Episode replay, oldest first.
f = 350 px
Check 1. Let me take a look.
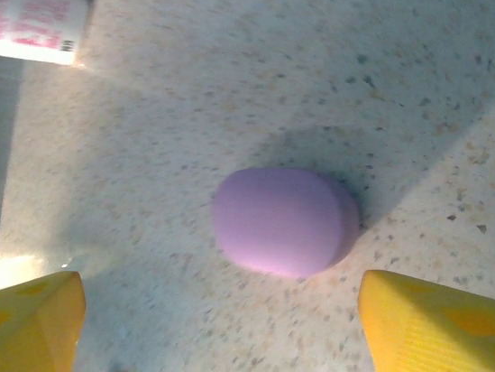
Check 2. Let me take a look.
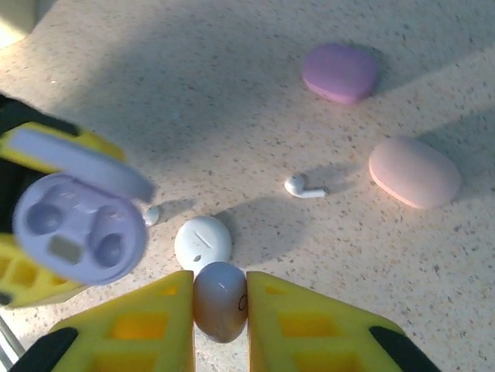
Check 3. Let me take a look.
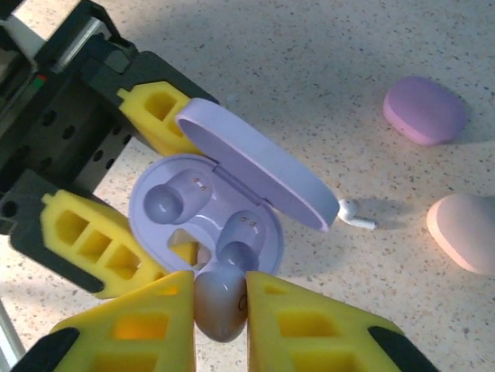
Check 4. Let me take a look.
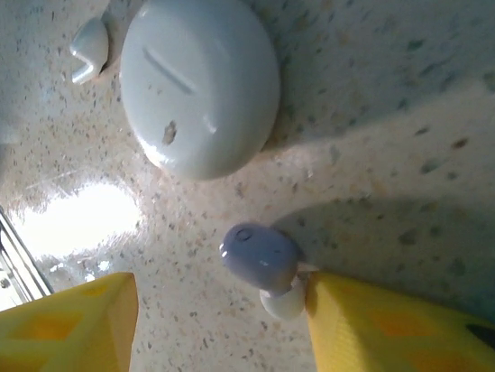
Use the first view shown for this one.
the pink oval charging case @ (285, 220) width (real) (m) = 0.040
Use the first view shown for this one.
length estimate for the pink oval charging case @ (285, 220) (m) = 0.059
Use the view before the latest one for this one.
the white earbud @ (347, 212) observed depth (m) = 0.271
